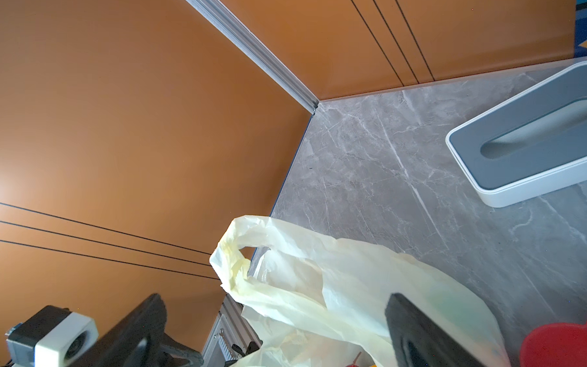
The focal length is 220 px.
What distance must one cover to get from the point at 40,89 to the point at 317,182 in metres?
0.682

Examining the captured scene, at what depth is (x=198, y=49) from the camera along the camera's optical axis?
0.598 m

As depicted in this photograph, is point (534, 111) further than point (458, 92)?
No

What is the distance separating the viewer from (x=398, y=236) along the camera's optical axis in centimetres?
45.5

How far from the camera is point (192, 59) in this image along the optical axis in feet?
1.949

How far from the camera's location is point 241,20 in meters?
0.618

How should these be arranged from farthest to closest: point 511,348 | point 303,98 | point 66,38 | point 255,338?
point 303,98, point 255,338, point 66,38, point 511,348

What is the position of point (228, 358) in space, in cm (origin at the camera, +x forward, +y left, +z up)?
(66.2, 20.0, -49.6)

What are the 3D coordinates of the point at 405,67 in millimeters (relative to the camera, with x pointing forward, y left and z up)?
(546, -268, 263)

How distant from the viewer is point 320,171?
678mm

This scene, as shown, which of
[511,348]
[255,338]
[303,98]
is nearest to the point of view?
[511,348]

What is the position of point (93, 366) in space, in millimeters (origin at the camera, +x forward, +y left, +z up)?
(56, 54, -46)

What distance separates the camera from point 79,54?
0.455 meters

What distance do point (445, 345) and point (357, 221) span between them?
473 mm

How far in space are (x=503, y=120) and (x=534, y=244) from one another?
17.2cm

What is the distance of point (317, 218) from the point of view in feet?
2.022

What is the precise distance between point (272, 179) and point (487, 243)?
604 millimetres

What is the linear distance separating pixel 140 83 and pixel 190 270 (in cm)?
53.1

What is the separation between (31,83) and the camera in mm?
418

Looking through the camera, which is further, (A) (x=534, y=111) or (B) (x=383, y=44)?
(B) (x=383, y=44)

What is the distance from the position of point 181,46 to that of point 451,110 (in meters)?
0.672

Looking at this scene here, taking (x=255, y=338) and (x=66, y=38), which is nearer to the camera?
(x=66, y=38)

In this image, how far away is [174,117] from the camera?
0.590 metres
